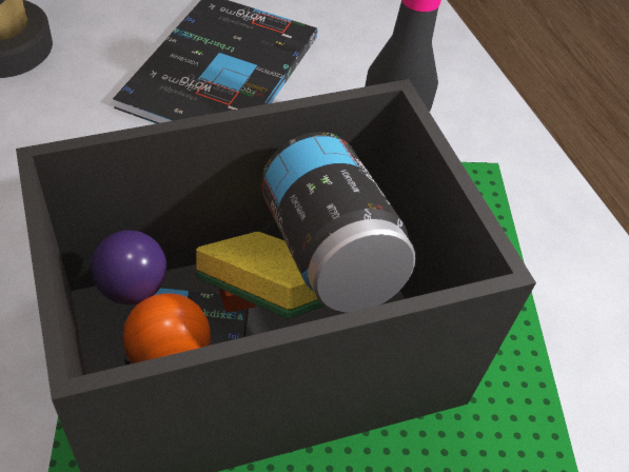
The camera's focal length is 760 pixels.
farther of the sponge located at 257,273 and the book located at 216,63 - the book
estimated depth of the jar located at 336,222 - 49 cm
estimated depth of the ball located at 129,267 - 54 cm
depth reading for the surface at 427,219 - 60 cm
